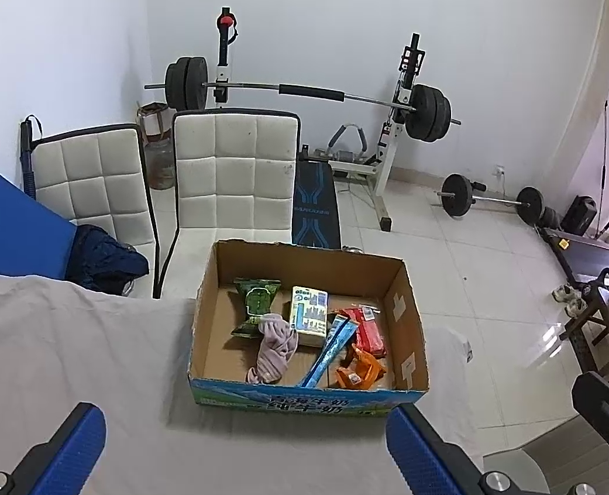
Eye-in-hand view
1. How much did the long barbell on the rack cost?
Can't tell from the photo
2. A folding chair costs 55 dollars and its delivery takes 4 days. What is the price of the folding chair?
The folding chair costs 55 dollars.
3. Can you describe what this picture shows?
An open box holding several small packets and a cloth sits on a covered table, with two chairs and weightlifting equipment in the tiled room behind it.
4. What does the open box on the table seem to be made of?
Cardboard
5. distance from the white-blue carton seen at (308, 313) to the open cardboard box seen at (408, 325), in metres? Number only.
0.175
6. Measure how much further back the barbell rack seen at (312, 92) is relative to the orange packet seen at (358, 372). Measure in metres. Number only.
1.261
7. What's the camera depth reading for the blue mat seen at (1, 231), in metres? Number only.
0.711
